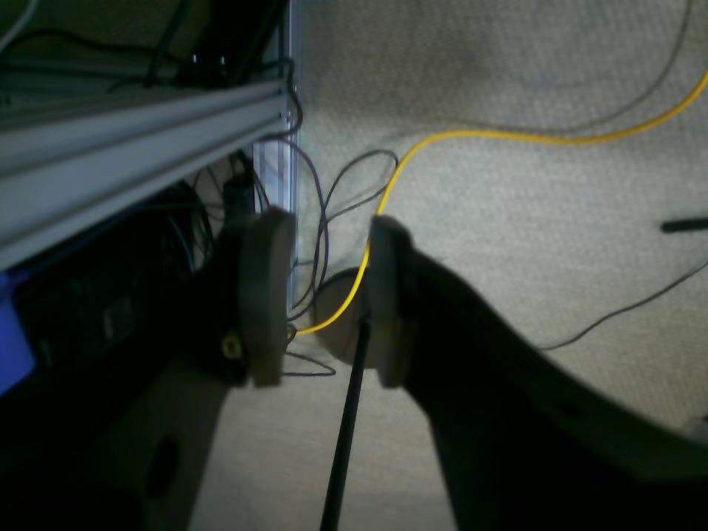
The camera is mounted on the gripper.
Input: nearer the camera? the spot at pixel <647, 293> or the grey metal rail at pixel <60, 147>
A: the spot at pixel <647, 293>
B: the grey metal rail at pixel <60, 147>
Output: B
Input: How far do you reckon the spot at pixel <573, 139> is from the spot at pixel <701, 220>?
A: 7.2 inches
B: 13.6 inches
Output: A
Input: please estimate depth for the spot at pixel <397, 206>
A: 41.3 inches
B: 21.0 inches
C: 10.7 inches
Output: B
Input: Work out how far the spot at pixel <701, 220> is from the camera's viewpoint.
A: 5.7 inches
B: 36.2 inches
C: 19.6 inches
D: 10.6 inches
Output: C
